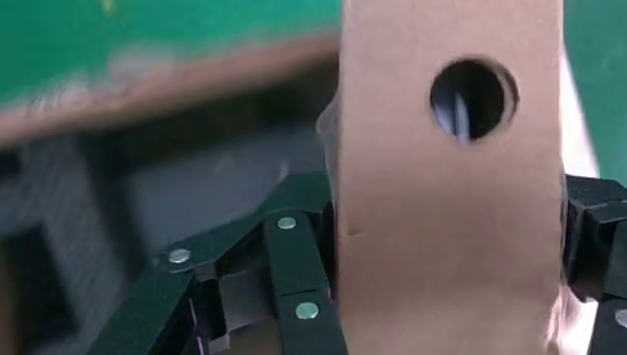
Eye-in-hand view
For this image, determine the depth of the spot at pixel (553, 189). about 114 mm
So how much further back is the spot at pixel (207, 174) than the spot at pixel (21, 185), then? about 81 mm
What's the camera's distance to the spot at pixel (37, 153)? about 502 mm
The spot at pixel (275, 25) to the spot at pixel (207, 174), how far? about 163 mm
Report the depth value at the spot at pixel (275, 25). about 567 mm
